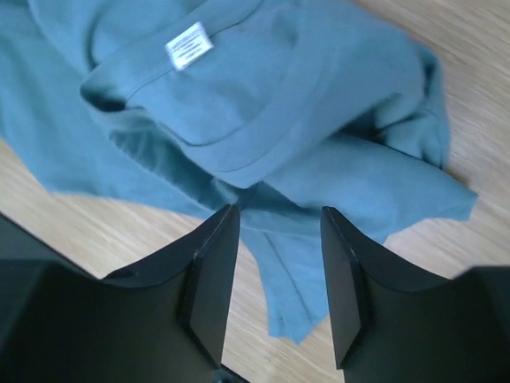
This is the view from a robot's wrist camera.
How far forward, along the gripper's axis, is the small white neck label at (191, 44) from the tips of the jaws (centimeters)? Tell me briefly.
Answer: Roughly 11.3 cm.
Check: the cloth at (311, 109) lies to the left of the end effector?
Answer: No
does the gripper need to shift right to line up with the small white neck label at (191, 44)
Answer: No
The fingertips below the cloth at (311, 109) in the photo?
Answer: Yes.
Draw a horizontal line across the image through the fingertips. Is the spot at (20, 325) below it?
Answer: Yes.
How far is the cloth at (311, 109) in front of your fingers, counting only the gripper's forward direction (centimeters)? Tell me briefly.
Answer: Still 8.3 cm.
